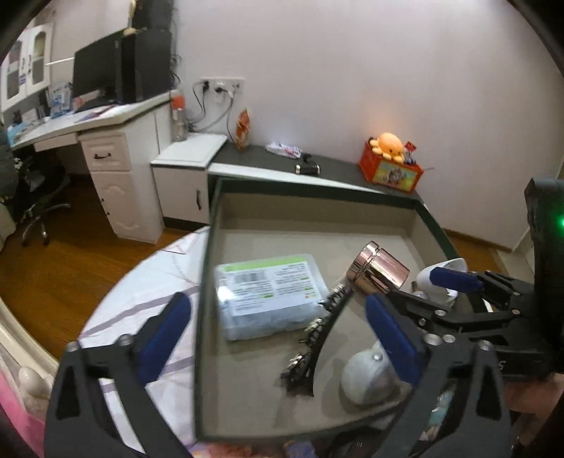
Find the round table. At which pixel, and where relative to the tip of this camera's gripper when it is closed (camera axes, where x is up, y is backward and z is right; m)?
(148, 282), offset (-0.016, -0.056, -0.129)

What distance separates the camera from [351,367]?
0.125m

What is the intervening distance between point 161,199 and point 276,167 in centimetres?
62.8

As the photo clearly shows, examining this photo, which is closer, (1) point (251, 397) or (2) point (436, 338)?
(2) point (436, 338)

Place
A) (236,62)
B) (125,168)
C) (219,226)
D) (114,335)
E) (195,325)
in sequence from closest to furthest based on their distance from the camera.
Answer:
(195,325) < (114,335) < (219,226) < (125,168) < (236,62)

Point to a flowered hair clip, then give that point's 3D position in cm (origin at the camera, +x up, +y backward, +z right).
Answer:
(317, 338), at (-7.7, -14.2, 3.0)

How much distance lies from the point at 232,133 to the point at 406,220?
113.0 centimetres

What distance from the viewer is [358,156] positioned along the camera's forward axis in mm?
1203

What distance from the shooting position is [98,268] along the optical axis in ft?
2.924

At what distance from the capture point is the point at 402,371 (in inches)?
2.50

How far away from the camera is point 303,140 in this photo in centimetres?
116.7

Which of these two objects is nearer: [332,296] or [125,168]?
[332,296]

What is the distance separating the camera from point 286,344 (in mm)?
165

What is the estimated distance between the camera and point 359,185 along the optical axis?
1.027 metres

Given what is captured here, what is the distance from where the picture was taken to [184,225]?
1172 millimetres

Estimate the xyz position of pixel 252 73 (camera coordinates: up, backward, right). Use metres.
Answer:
(0.832, -0.913, -0.127)

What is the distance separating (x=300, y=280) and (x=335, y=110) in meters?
1.149

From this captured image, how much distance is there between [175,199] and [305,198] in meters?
0.980

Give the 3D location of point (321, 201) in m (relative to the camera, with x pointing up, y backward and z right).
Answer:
(0.037, -0.257, 0.054)

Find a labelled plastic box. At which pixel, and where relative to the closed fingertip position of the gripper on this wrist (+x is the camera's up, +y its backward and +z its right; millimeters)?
(264,292), offset (-12, -33, -9)
